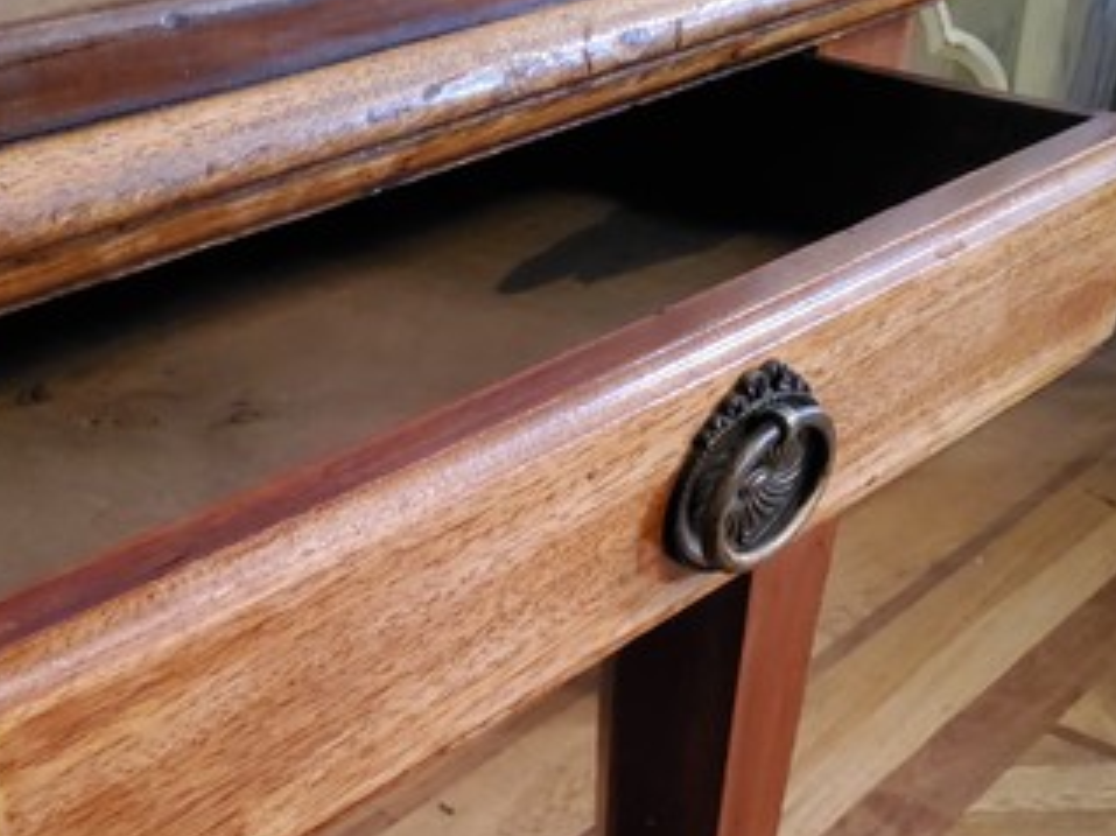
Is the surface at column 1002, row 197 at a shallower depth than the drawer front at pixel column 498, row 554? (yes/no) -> no
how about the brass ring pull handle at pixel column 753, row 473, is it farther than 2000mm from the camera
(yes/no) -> no
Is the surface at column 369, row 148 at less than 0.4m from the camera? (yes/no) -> no
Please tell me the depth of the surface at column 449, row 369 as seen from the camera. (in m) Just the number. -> 0.985
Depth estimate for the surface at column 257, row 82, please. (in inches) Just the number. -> 33.8
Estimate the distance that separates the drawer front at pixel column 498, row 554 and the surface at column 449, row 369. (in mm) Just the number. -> 145
